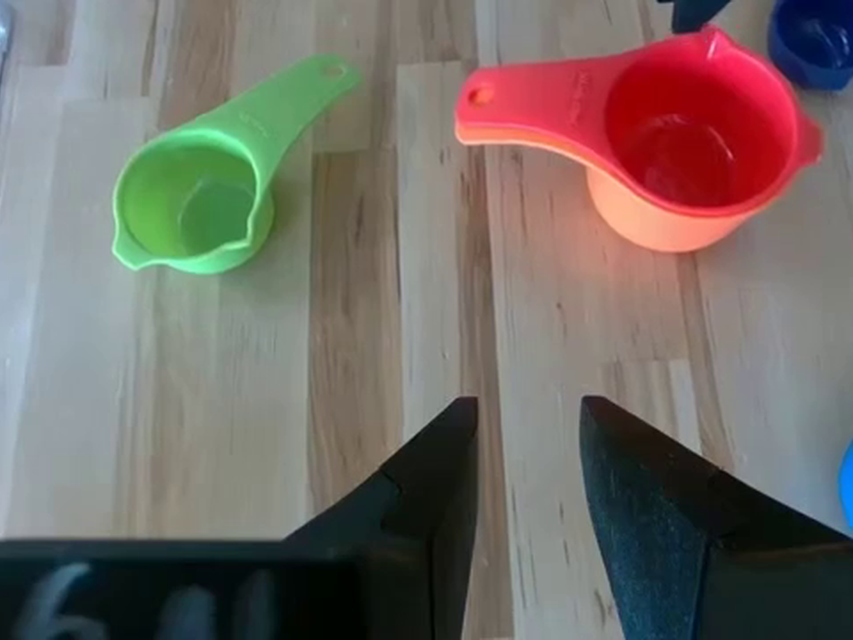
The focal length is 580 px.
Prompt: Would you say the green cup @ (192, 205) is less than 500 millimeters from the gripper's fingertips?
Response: Yes

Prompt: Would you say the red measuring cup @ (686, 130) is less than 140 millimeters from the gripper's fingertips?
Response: No

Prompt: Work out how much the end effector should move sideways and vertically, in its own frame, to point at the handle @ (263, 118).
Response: 112 millimeters left, 55 millimeters up

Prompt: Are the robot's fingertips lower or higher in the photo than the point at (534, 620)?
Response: Higher

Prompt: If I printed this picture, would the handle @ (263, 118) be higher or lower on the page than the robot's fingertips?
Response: Higher

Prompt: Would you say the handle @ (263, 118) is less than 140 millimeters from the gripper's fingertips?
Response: No

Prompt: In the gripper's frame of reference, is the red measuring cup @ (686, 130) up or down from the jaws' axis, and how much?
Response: 49 millimeters up

